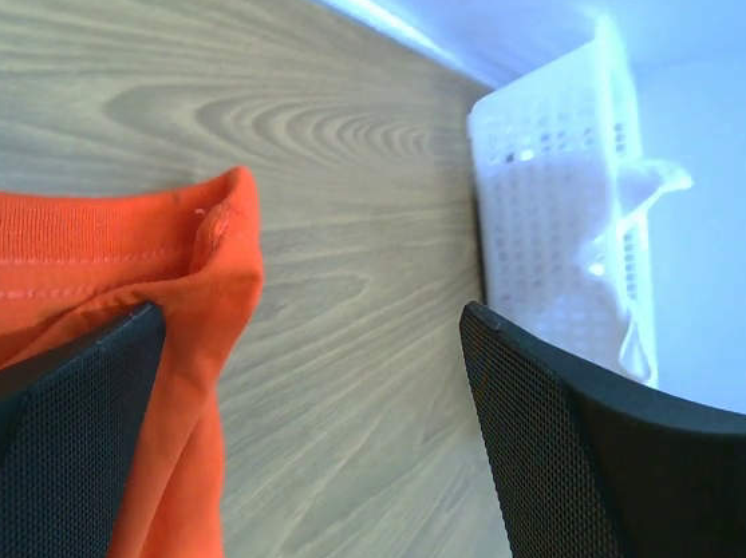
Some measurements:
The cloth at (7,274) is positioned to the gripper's left.
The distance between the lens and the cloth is 12.4 cm.
